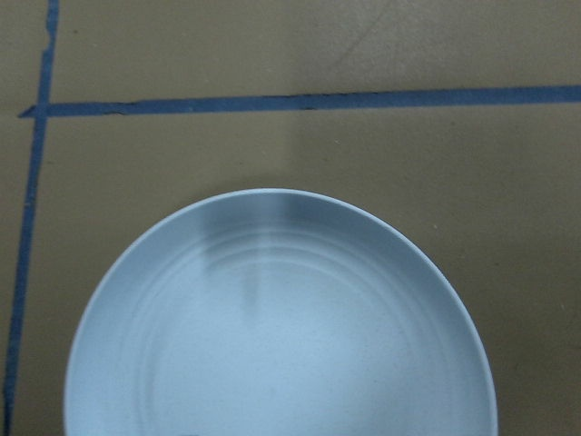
distance camera the point at (33, 286)
[A] 19.1 cm
[B] 40.9 cm
[C] 27.9 cm
[D] 13.1 cm
C
distance camera the point at (66, 243)
[A] 27.8 cm
[B] 16.6 cm
A
distance camera the point at (400, 205)
[A] 12.0 cm
[B] 17.0 cm
[C] 24.3 cm
[D] 8.4 cm
C
distance camera the point at (433, 272)
[A] 39.3 cm
[B] 21.0 cm
B
distance camera the point at (124, 94)
[A] 81.7 cm
[B] 28.1 cm
[C] 47.9 cm
[D] 139.1 cm
B
distance camera the point at (165, 45)
[A] 10.8 cm
[B] 28.0 cm
[C] 45.0 cm
[D] 17.4 cm
B
What's the distance to the point at (312, 288) from the camera position?
[A] 5.3 cm
[B] 11.3 cm
[C] 2.5 cm
[D] 24.0 cm
D
Next, the distance between the point at (400, 205) and the point at (124, 94).
[A] 68.3 cm
[B] 36.5 cm
[C] 128.0 cm
[D] 19.5 cm
D
